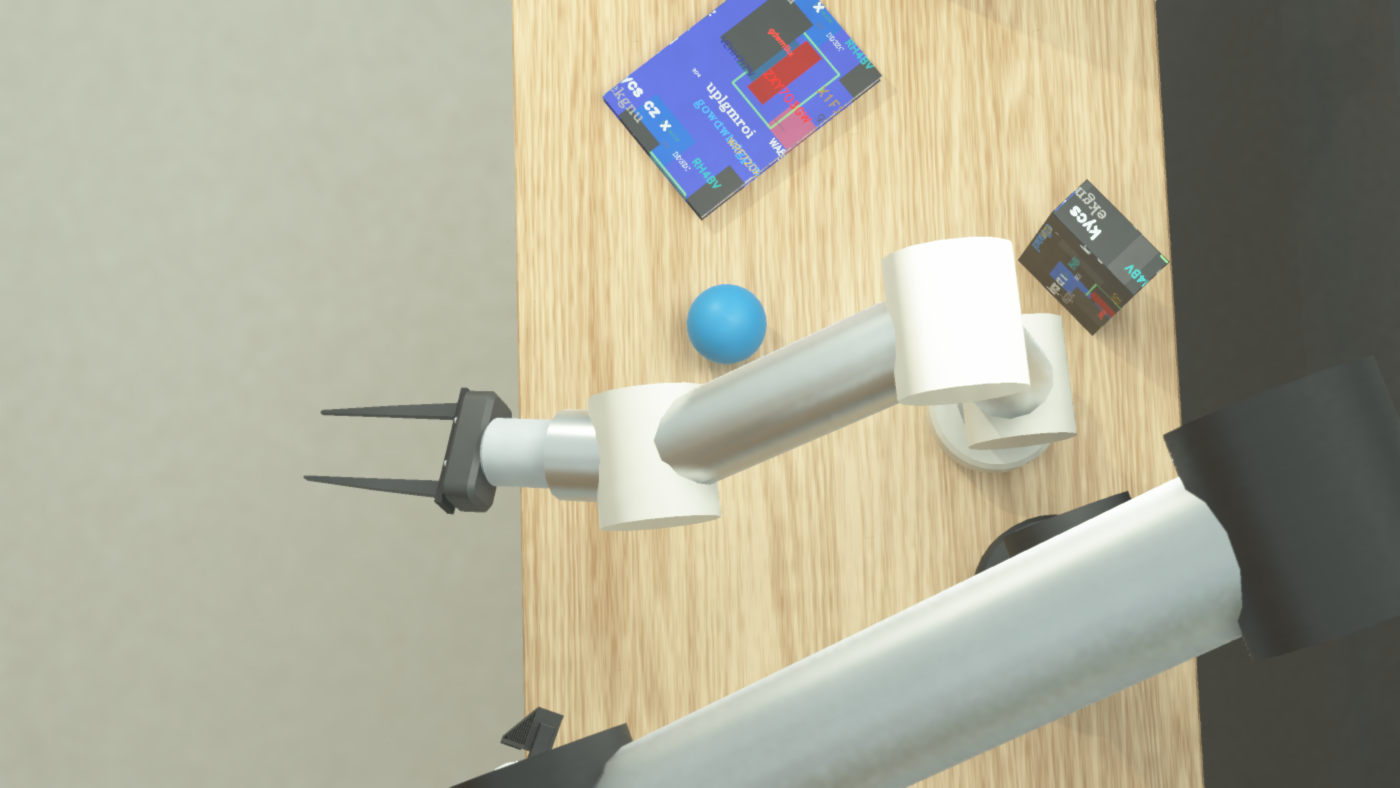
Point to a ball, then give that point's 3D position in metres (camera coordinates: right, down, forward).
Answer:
[726,324], at (0.022, -0.057, 1.778)

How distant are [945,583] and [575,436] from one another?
1.410ft

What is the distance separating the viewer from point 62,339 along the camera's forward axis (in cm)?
265.4

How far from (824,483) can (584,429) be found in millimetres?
356

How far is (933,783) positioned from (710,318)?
422 mm

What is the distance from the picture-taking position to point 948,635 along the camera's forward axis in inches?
40.31

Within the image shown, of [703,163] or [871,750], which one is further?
[703,163]

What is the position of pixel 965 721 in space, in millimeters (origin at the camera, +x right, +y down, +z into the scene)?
(124, 153, 1023)

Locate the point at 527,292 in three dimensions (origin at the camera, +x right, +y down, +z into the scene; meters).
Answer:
(-0.146, -0.086, 1.848)

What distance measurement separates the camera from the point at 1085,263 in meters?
1.706

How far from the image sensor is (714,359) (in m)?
1.800

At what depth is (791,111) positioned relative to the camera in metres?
1.856

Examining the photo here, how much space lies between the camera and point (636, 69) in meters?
1.862

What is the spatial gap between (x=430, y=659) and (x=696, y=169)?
95.9 cm

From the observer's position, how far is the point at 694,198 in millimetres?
1845

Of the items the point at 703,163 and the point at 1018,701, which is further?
the point at 703,163

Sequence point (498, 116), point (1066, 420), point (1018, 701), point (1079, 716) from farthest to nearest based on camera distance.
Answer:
point (498, 116) > point (1079, 716) > point (1066, 420) > point (1018, 701)

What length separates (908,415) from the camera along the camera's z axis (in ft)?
6.017
